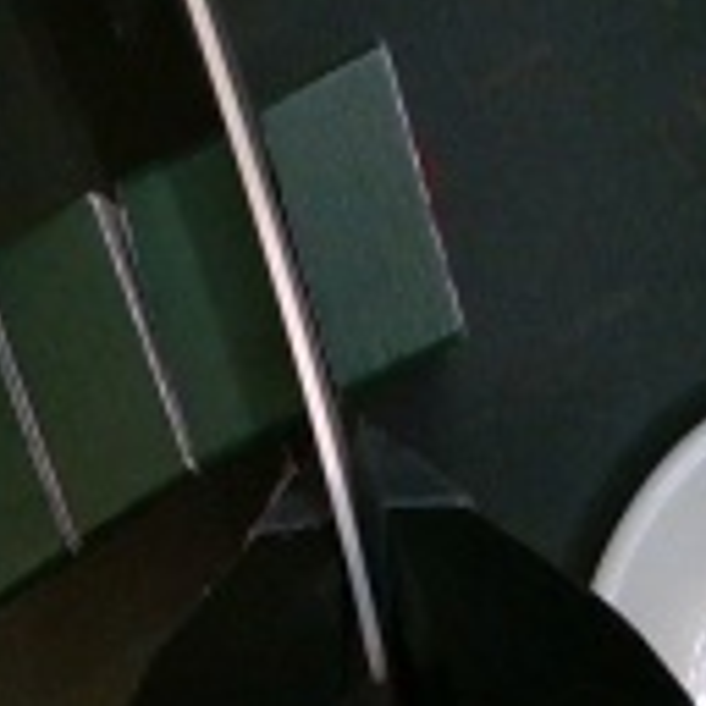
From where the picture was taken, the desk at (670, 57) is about 0.193 m away.
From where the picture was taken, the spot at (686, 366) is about 0.191 m away.
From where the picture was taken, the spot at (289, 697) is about 0.079 m away.
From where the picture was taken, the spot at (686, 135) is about 0.193 m away.
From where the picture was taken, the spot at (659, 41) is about 0.194 m away.
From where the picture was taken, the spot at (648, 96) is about 0.193 m away.
